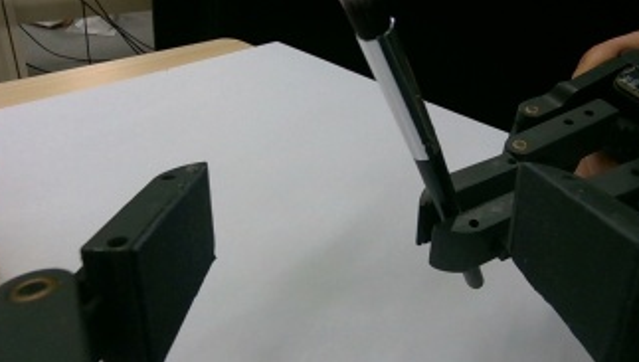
Input: Which is nearest the camera out of the point at (459,204) and the point at (244,181)? Reply in plain English.
Output: The point at (459,204) is closest.
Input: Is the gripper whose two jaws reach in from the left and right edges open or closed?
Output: Open
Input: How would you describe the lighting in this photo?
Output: The lighting is rather dim, with dark areas in the background.
Input: So is the point at (84,173) further from the camera than 60 centimeters, would you say?
Output: No.
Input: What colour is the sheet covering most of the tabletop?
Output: White
Input: Depth check: is the point at (614,285) in front of the makeup brush at pixel (400,101) from the camera's point of view?
Output: Yes.
Input: does the point at (465,153) sit further than 60 centimeters away from the lens
Output: No.
